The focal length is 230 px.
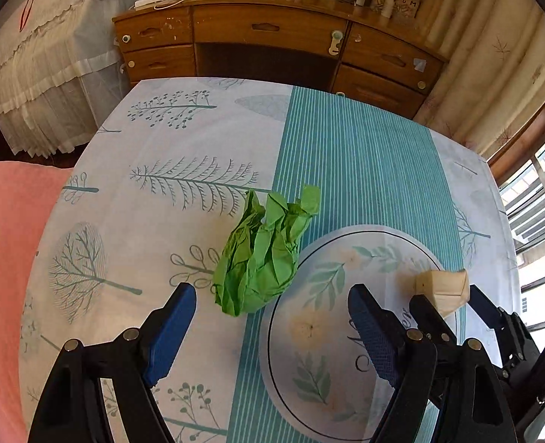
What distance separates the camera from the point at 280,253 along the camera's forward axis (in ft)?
0.448

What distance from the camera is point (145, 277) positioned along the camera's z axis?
16.1 centimetres

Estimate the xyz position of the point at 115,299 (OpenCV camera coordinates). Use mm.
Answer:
(-128, 63, 149)

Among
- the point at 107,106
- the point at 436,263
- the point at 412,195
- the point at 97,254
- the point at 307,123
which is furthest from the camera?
the point at 107,106

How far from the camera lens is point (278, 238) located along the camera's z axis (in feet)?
0.451

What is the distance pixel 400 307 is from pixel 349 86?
0.737 metres

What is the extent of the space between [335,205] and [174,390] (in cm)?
20.6

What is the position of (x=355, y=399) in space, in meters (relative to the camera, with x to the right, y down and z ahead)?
(0.066, 0.138, 0.133)

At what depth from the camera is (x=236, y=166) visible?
21.5 cm

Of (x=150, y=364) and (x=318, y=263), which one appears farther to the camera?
(x=318, y=263)

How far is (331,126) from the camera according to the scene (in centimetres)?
25.6

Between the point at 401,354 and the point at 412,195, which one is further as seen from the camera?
the point at 412,195

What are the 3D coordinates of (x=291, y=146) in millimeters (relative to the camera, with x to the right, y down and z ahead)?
(20, -79, 233)

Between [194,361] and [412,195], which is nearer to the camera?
[194,361]

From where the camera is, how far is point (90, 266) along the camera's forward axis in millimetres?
157

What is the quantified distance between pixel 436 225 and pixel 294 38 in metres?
0.662

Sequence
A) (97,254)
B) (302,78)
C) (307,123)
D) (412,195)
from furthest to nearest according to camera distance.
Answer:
1. (302,78)
2. (307,123)
3. (412,195)
4. (97,254)

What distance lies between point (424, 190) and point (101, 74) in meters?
1.143

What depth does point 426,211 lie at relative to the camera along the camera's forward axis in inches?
8.52

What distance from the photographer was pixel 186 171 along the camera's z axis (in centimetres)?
20.8

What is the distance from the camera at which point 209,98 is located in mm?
261

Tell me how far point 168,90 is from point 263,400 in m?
0.373

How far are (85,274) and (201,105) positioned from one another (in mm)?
230
